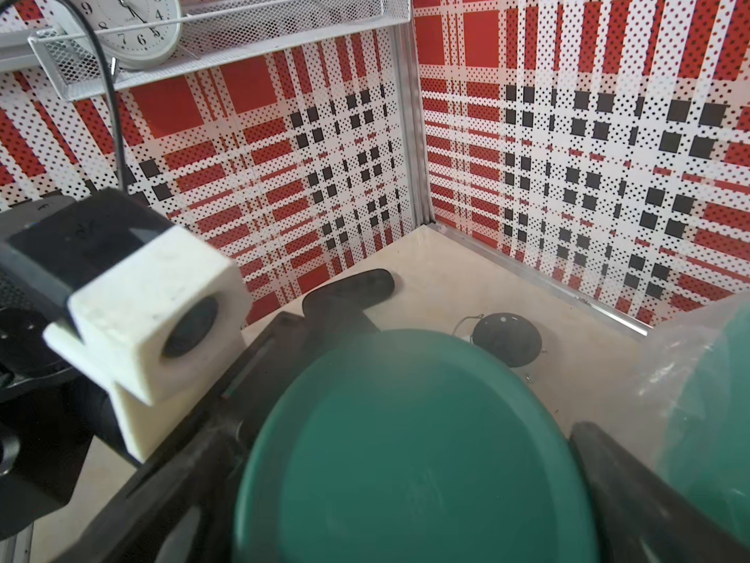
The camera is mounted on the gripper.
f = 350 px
(1) Need the left-right offset of the dark green round plastic lid at <411, 467> wrt the fingertips. Give it in inches. Digits only. Count right as positive.
Solution: 0.1
